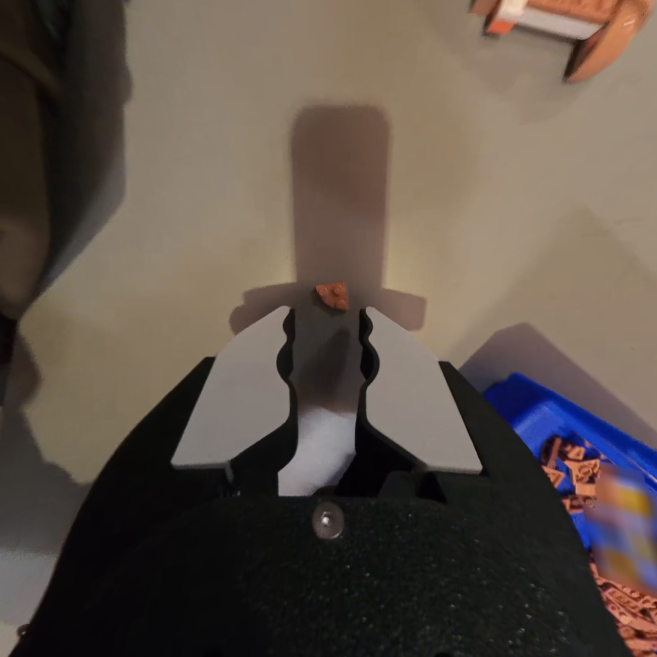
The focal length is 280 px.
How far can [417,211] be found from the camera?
0.142m

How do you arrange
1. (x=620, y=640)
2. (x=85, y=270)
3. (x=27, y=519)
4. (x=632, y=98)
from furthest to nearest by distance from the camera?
(x=27, y=519), (x=85, y=270), (x=632, y=98), (x=620, y=640)

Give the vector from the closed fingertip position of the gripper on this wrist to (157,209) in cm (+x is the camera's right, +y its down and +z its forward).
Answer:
(-9.1, -5.5, 0.2)

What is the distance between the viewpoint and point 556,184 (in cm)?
13.5

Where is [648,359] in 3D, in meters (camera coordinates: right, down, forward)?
(0.182, 0.018, 0.157)

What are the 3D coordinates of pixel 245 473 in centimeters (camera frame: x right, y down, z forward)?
(-1.9, 3.3, 6.4)

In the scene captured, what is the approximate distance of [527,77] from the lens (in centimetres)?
12.3

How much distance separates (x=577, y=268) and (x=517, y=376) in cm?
7.0

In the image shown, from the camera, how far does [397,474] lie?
60mm

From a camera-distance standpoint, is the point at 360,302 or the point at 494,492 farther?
the point at 360,302

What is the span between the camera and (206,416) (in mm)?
73

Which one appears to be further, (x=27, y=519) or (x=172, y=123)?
(x=27, y=519)

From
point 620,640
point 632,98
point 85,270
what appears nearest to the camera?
point 620,640

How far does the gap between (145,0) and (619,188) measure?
23.5 centimetres

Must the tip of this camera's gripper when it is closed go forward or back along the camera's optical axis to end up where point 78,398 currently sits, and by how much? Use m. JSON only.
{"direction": "forward", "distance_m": 0.037}

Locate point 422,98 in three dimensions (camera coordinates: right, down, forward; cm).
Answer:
(4.3, -10.7, 12.8)

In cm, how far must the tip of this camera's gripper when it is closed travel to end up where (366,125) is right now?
9.1

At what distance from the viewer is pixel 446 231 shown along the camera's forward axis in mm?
144

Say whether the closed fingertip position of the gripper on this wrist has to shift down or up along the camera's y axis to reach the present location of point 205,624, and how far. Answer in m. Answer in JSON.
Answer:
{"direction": "down", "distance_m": 0.050}

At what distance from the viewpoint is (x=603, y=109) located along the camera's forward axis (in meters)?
0.126

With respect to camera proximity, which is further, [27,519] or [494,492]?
[27,519]

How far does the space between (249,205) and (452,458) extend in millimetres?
142

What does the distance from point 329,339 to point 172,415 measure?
10.1 centimetres

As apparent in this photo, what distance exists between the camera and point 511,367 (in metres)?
0.163

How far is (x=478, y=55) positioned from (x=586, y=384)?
0.596 feet

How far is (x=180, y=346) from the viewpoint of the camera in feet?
0.553

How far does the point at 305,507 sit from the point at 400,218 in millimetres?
135
